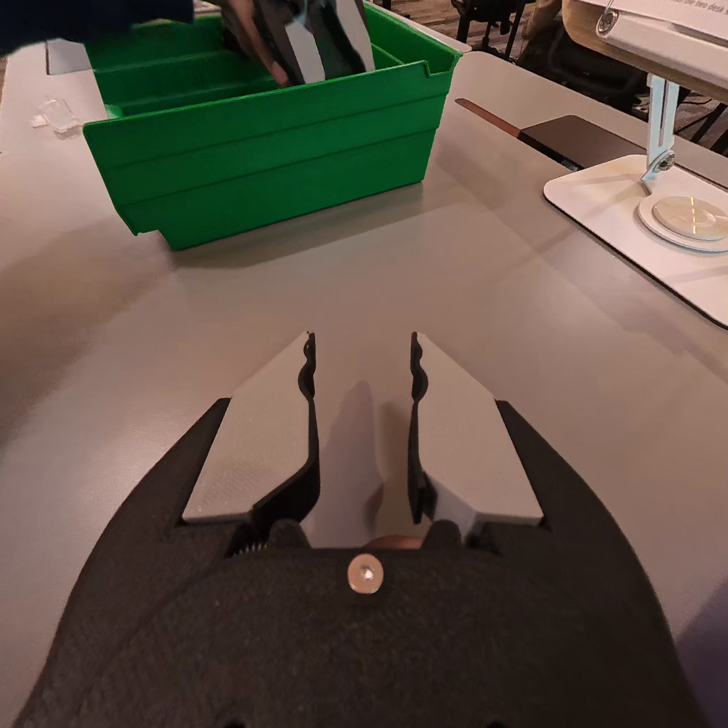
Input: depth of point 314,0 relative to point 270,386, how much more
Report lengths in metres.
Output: 0.157 meters
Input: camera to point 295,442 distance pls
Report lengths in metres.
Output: 0.078 meters
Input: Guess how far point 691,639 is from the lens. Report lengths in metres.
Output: 0.139 meters
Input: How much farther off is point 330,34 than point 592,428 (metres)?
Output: 0.080 meters
